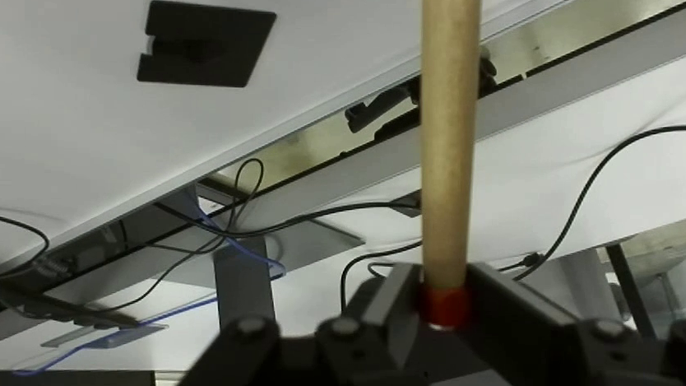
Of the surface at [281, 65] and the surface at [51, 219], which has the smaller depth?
surface at [281, 65]
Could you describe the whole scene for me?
A gripper at the bottom of the view holds something upright, with white desk surfaces behind it. Black and blue cables run across and between the desks, and a flat black object lies at the upper left. The floor shows through the gap between the desks.
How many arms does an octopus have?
An octopus has eight arms.
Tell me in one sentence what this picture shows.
It shows a gripper holding a wooden-looking stick in front of white desks with cables strung around them.
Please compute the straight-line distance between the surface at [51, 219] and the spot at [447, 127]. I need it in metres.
0.539
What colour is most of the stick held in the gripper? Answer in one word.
Tan
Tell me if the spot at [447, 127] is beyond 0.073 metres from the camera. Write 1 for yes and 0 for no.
1
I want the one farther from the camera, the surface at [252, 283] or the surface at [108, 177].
surface at [252, 283]
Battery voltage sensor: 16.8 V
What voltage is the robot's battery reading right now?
The battery is reading 16.8 V.
